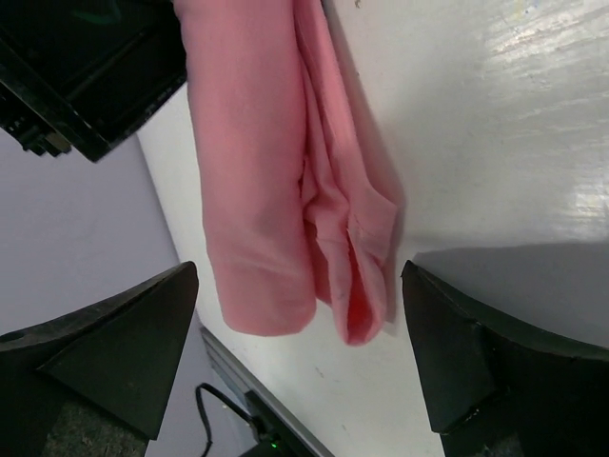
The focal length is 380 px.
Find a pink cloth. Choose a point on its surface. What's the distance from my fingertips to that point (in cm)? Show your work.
Where the fingertips would meet: at (298, 273), depth ≈ 14.9 cm
Pink cloth: at (299, 226), depth ≈ 16.8 cm
Ahead = object depth - fingertip depth = 16.8 - 14.9 = 1.9 cm
Right of the fingertips ≈ -0.1 cm
Down from the fingertips ≈ -1.9 cm
Distance = √(ahead² + right² + down²) = √(1.9² + (-0.1)² + (-1.9)²) = 2.7 cm
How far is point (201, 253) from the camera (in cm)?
45.5
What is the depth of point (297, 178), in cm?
16.2
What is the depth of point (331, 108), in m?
0.150
